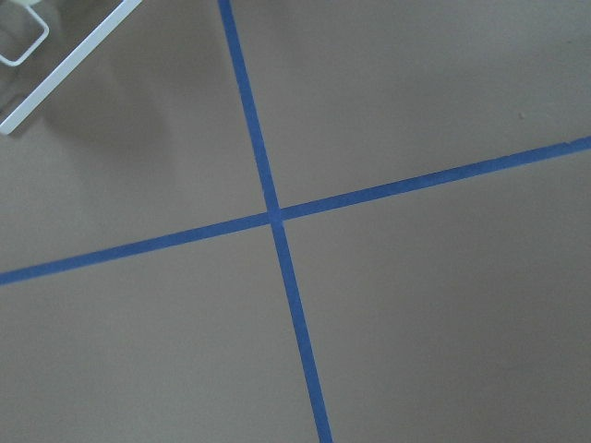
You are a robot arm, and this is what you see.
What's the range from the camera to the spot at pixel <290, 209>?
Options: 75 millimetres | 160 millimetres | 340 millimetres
340 millimetres
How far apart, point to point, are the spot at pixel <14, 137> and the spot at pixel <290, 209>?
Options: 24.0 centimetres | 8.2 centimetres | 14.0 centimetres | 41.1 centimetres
24.0 centimetres
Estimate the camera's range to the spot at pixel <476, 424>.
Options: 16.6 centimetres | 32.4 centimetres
32.4 centimetres
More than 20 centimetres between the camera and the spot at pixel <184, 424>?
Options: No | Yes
Yes
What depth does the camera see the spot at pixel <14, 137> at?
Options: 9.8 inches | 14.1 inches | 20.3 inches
14.1 inches
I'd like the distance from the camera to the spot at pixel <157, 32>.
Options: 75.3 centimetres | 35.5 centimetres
35.5 centimetres
